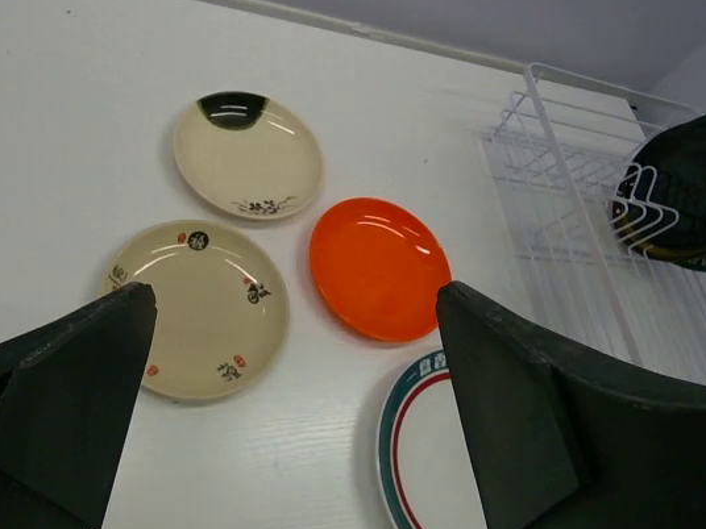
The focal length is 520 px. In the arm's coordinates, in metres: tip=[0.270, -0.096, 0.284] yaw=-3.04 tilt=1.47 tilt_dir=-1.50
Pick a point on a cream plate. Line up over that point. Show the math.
Cream plate: pixel (220, 290)
Where the gripper would land: (173, 452)
Error right in the image ≈ 0.019 m
Error up in the image ≈ 0.128 m
Image right, in the arm's axes = (cos(yaw), sin(yaw)) = (cos(-3.04), sin(-3.04)) = (-0.995, -0.101)
Image up, in the arm's axes = (-sin(yaw), cos(yaw)) = (0.101, -0.995)
Move = error right × image right + error up × image up = 0.019 × (-0.995, -0.101) + 0.128 × (0.101, -0.995) = (-0.006, -0.129) m
Target = tip + move = (0.270, -0.096) + (-0.006, -0.129) = (0.264, -0.225) m
Distance to move = √((-0.006)² + (-0.129)²) = 0.129 m
Lined up before the move (within 0.02 m)? 0.129 ≥ 0.02, so no
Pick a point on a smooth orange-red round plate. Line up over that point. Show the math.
Smooth orange-red round plate: pixel (381, 267)
Where the gripper would land: (173, 452)
Error right in the image ≈ 0.170 m
Error up in the image ≈ 0.178 m
Image right, in the arm's axes = (cos(yaw), sin(yaw)) = (cos(-3.04), sin(-3.04)) = (-0.995, -0.101)
Image up, in the arm's axes = (-sin(yaw), cos(yaw)) = (0.101, -0.995)
Move = error right × image right + error up × image up = 0.170 × (-0.995, -0.101) + 0.178 × (0.101, -0.995) = (-0.151, -0.194) m
Target = tip + move = (0.270, -0.096) + (-0.151, -0.194) = (0.119, -0.290) m
Distance to move = √((-0.151)² + (-0.194)²) = 0.246 m
Lined up before the move (within 0.02 m)? 0.246 ≥ 0.02, so no
